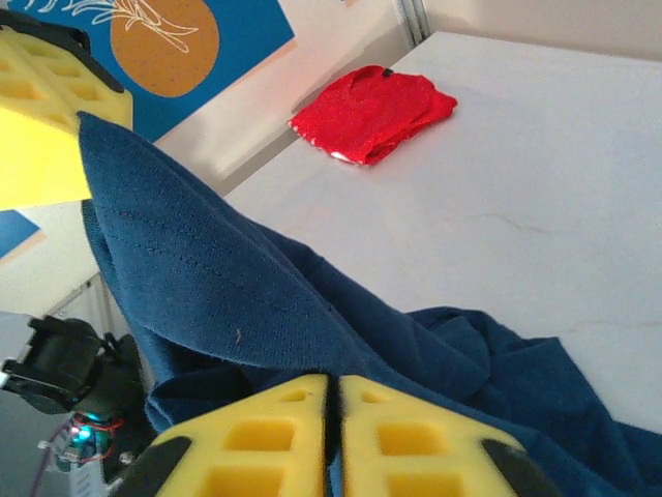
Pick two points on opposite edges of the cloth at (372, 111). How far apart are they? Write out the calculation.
True size ≈ 19.8 cm
Edges: (317, 146), (425, 78)
Size in pixels = √((425 - 317)² + (146 - 78)²) = 128 px
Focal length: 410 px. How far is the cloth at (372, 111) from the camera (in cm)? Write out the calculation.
Distance from the camera = focal length · true size / size in pixels = 410 · 19.8 / 128 = 63.4 cm
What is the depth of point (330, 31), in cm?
73.7
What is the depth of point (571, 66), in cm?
54.9
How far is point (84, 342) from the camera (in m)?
0.44
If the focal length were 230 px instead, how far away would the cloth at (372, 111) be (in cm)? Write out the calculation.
Distance from the camera = focal length · true size / size in pixels = 230 · 19.8 / 128 = 35.6 cm
